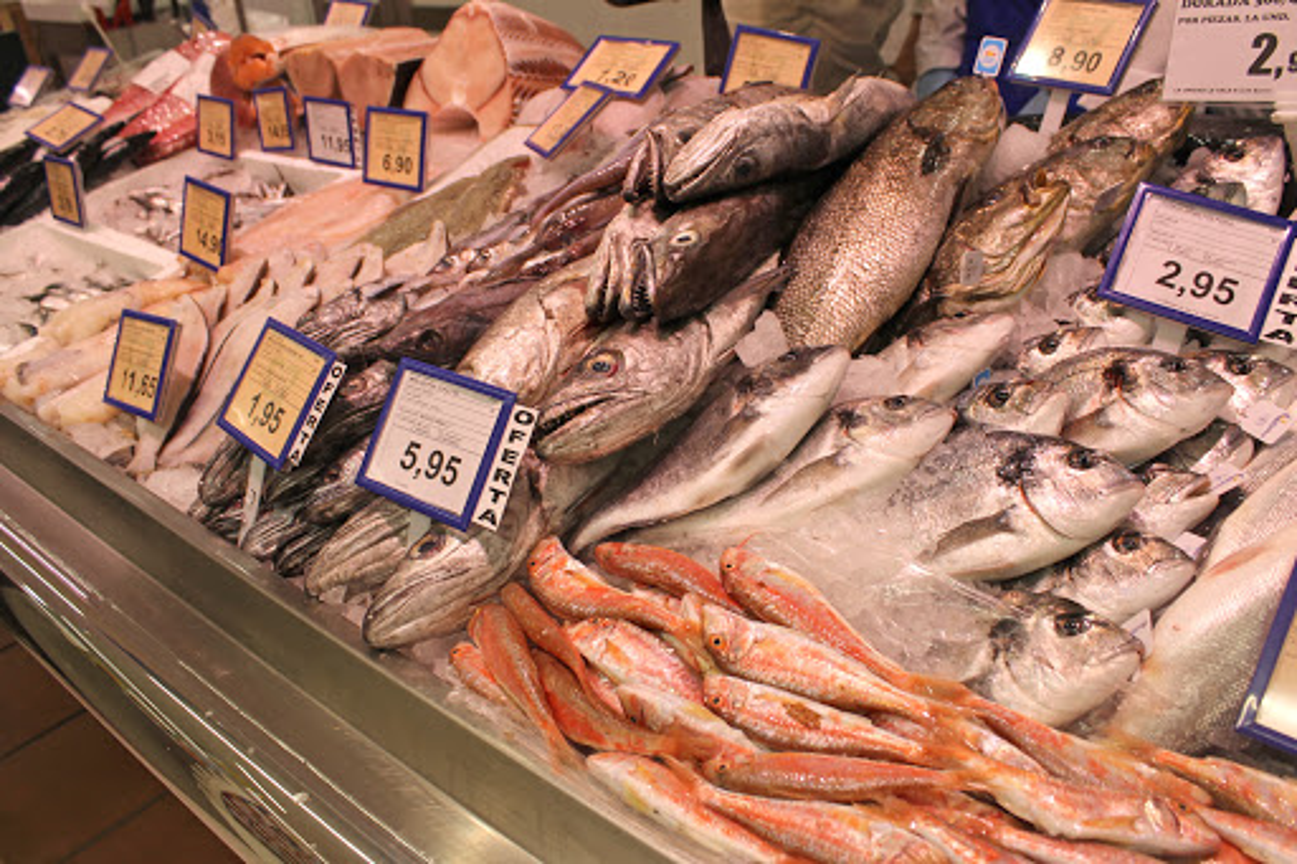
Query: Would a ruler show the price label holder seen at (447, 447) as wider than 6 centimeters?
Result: yes
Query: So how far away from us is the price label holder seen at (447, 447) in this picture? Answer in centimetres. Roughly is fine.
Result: 74 centimeters
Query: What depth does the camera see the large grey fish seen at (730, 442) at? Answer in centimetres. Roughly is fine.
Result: 75 centimeters
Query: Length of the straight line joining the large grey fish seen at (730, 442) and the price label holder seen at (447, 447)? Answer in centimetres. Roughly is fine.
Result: 20 centimeters
